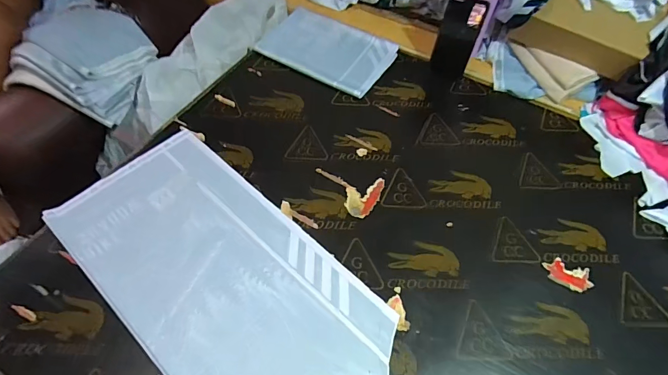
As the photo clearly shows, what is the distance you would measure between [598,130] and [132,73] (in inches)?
39.46

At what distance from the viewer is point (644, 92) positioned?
65.9cm

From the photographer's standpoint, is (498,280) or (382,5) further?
(382,5)

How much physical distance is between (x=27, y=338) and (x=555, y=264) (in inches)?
30.08

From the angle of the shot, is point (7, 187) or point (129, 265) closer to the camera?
point (129, 265)

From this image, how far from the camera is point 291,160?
0.685 metres

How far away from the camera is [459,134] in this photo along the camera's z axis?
741 mm

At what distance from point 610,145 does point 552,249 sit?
283 millimetres

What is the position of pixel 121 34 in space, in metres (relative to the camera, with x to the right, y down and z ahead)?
(-0.477, -0.343, 0.862)

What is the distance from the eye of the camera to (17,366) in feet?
1.561

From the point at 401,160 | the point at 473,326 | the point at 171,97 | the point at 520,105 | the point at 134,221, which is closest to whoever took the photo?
the point at 473,326

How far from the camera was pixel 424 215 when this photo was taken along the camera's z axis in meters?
0.635

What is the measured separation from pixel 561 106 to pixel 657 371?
50.5 cm

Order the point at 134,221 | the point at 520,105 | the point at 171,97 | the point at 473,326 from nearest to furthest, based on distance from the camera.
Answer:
the point at 473,326 → the point at 134,221 → the point at 520,105 → the point at 171,97

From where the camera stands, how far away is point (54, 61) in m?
0.782

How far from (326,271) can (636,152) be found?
0.635 meters

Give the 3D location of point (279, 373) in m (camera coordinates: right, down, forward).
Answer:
(-0.071, 0.244, 0.489)

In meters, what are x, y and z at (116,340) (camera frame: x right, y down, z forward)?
(-0.290, 0.205, 0.501)

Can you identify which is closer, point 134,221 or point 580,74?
point 134,221

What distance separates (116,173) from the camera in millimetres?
645

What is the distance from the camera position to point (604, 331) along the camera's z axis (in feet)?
1.751

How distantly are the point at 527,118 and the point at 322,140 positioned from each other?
1.395ft

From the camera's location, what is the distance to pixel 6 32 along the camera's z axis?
905mm
